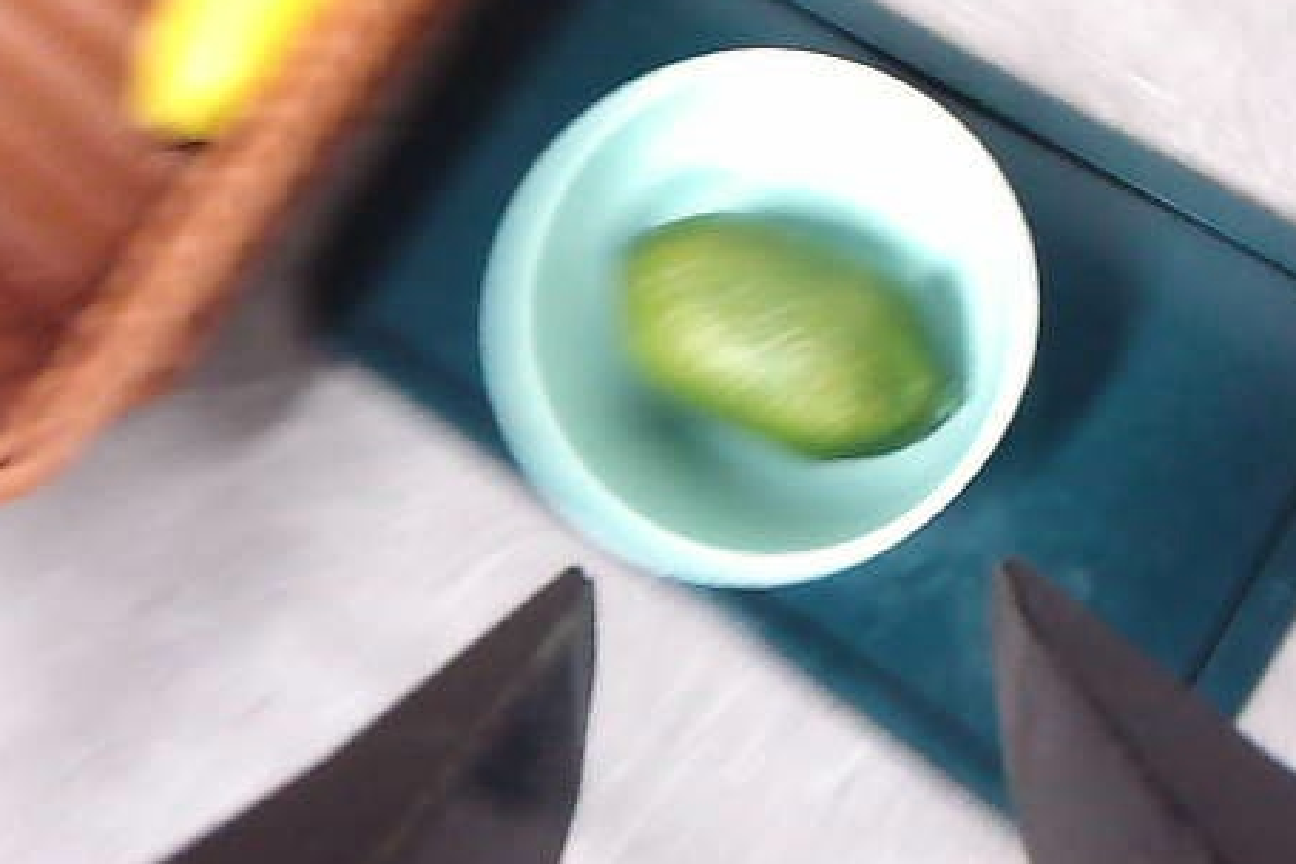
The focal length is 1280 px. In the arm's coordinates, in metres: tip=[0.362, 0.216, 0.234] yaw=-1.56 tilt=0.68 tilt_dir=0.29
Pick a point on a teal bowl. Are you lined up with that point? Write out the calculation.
Teal bowl: at (709, 507)
Going straight down, the gripper lands at: (964, 641)
Offset right in the picture ≈ -0.055 m
Offset up in the picture ≈ 0.029 m
Picture right, in the arm's axes = (cos(yaw), sin(yaw)) = (cos(-1.56), sin(-1.56)) = (0.011, -1.000)
Picture up, in the arm's axes = (-sin(yaw), cos(yaw)) = (1.000, 0.011)
Move = offset right × picture right + offset up × picture up = -0.055 × (0.011, -1.000) + 0.029 × (1.000, 0.011) = (0.028, 0.055) m
Goal = tip + move = (0.362, 0.216) + (0.028, 0.055) = (0.390, 0.271) m
Length of the move = √(0.028² + 0.055²) = 0.062 m
Lined up (within 0.02 m)? 0.062 ≥ 0.02, so no
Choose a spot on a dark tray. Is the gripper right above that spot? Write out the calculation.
Dark tray: at (1217, 447)
Going straight down, the gripper lands at: (964, 641)
Offset right in the picture ≈ 0.063 m
Offset up in the picture ≈ 0.045 m
Picture right, in the arm's axes = (cos(yaw), sin(yaw)) = (cos(-1.56), sin(-1.56)) = (0.011, -1.000)
Picture up, in the arm's axes = (-sin(yaw), cos(yaw)) = (1.000, 0.011)
Move = offset right × picture right + offset up × picture up = 0.063 × (0.011, -1.000) + 0.045 × (1.000, 0.011) = (0.046, -0.063) m
Goal = tip + move = (0.362, 0.216) + (0.046, -0.063) = (0.408, 0.153) m
Length of the move = √(0.046² + (-0.063)²) = 0.078 m
Lined up (within 0.02 m)? 0.078 ≥ 0.02, so no
